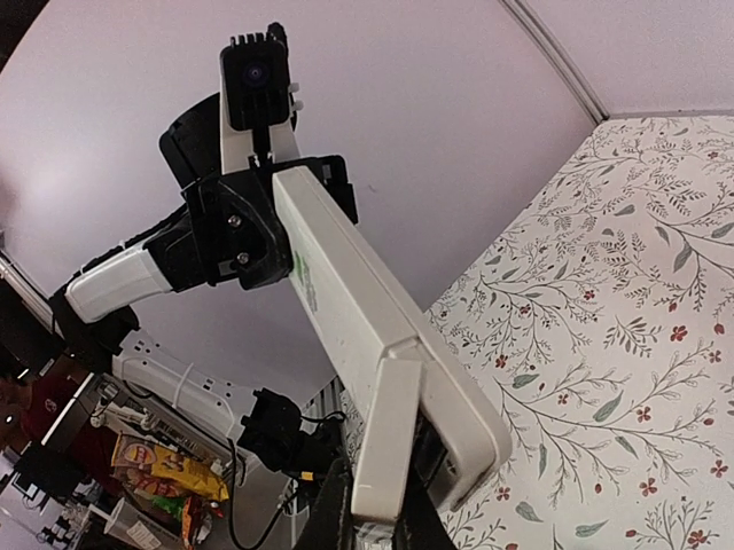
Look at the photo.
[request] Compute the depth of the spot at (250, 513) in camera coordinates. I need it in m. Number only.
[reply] 0.573
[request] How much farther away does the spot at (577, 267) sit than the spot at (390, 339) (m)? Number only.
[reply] 0.335
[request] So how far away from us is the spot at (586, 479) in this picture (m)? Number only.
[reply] 0.247
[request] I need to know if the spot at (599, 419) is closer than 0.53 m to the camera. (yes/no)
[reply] yes
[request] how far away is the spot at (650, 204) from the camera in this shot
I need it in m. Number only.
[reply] 0.384
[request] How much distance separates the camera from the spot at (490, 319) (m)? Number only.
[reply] 0.501
